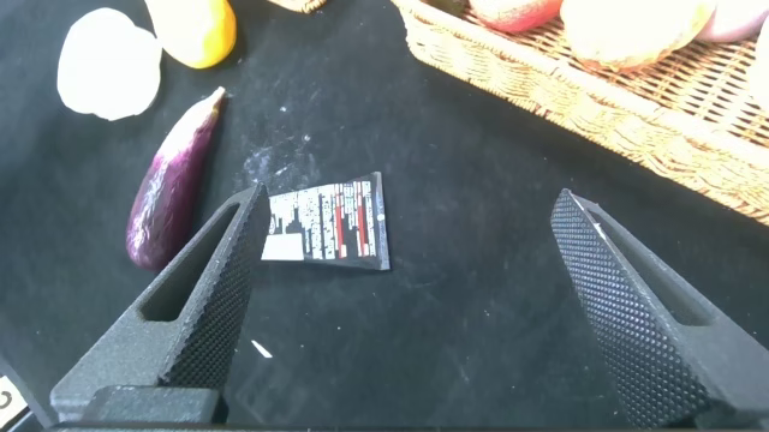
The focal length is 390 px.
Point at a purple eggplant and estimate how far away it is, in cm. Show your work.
Location: (164, 203)
Edge pixels: (148, 269), (188, 110)
Size in pixels = sqrt((188 - 148)**2 + (269 - 110)**2) = 164 px
Physical size ~ 14.6 cm
Distance = focal length * physical size / size in pixels = 390 * 14.6 / 164 = 34.7 cm
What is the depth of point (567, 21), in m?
0.232
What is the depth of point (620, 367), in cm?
8.9
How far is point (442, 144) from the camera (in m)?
0.299
